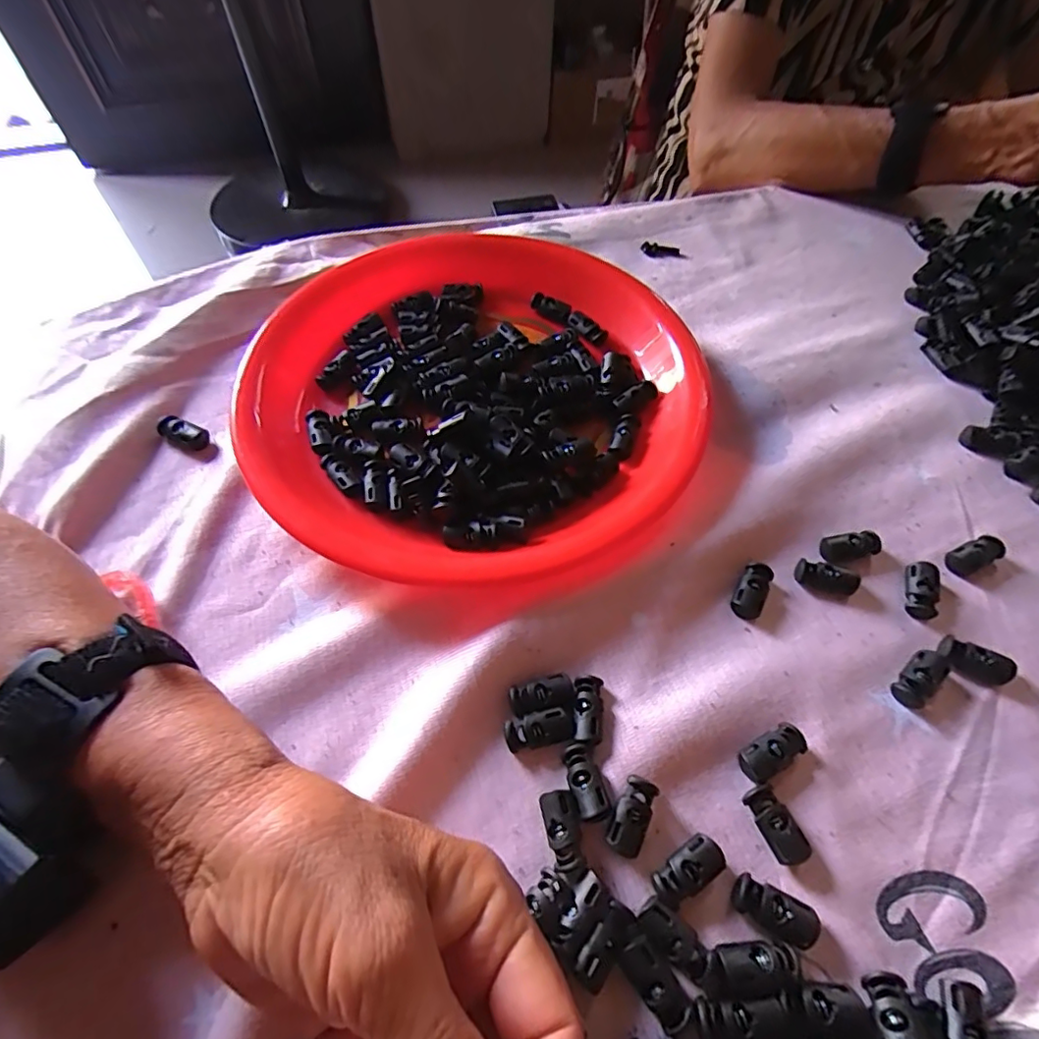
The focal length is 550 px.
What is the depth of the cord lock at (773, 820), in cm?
21.4
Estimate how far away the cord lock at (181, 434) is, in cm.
30.9
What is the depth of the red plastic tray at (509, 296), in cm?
32.1
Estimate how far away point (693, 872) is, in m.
0.20
